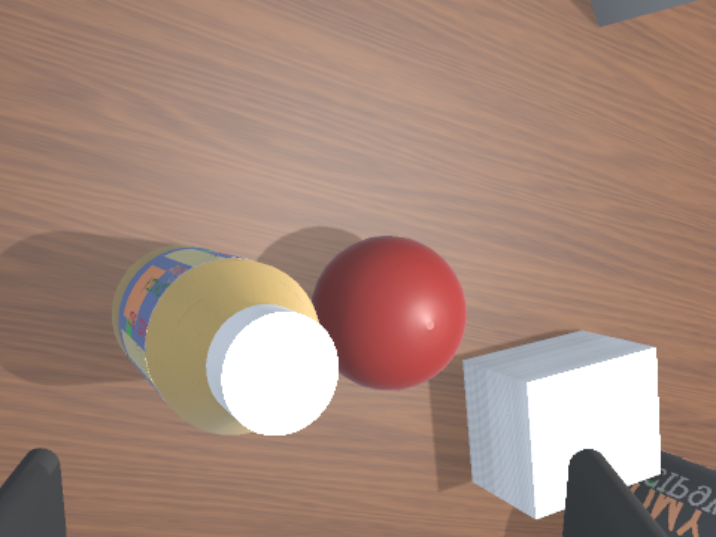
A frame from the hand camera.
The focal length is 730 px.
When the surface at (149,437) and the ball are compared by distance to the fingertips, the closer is the ball.
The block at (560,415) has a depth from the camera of 284 millimetres.
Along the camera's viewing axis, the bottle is 171 millimetres out.
